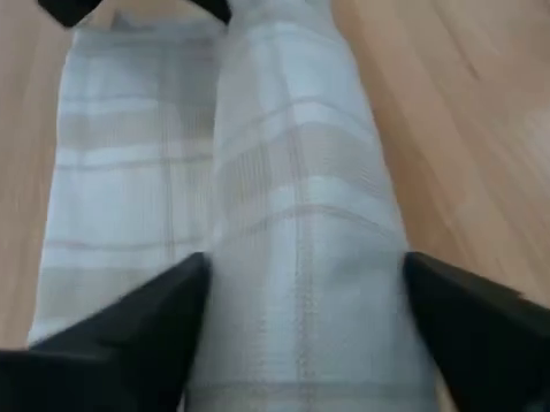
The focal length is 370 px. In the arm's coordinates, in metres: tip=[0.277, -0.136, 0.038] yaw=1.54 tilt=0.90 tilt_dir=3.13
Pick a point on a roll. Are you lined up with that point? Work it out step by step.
Roll: at (303, 207)
Spot straight below the gripper: (305, 276)
Offset right in the picture ≈ 0.000 m
Offset up in the picture ≈ 0.014 m
Picture right, in the arm's axes = (cos(yaw), sin(yaw)) = (cos(1.54), sin(1.54)) = (0.031, 1.000)
Picture up, in the arm's axes = (-sin(yaw), cos(yaw)) = (-1.000, 0.031)
Move = offset right · picture right + offset up · picture up = 0.000 · (0.031, 1.000) + 0.014 · (-1.000, 0.031) = (-0.014, 0.000) m
New position = tip + move = (0.277, -0.136) + (-0.014, 0.000) = (0.263, -0.136) m
Length of the move = √((-0.014)² + 0.000²) = 0.014 m
Lined up (within 0.02 m)? 0.014 < 0.02, so yes
